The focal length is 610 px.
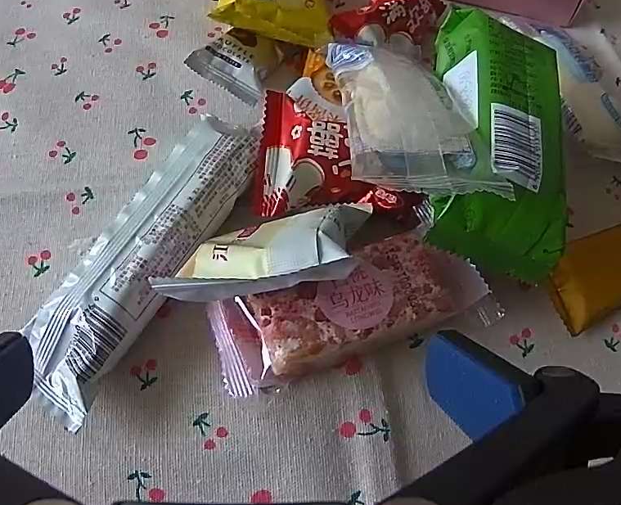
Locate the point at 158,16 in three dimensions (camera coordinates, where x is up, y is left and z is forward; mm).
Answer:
(127, 81, 306)

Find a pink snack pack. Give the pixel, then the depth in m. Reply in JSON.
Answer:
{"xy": [348, 313], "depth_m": 0.212}

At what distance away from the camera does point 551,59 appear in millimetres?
232

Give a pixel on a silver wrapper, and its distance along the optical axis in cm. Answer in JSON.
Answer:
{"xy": [144, 244], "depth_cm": 21.2}

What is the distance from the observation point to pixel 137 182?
25.7 centimetres

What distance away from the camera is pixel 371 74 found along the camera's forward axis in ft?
0.77

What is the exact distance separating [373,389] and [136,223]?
107mm

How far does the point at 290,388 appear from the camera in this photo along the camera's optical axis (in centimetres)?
22.0

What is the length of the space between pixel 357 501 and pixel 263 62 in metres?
0.20

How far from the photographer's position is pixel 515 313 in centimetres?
24.6

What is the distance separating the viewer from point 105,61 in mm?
290

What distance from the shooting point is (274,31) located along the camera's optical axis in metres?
0.27

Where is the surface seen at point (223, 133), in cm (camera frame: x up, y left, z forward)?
(4.7, 3.4, 23.6)

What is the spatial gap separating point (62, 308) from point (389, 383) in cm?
12.3

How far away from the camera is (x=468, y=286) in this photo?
23.2cm

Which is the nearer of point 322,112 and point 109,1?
point 322,112

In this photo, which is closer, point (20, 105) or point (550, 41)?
point (20, 105)

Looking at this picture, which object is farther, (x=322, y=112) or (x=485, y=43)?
(x=322, y=112)
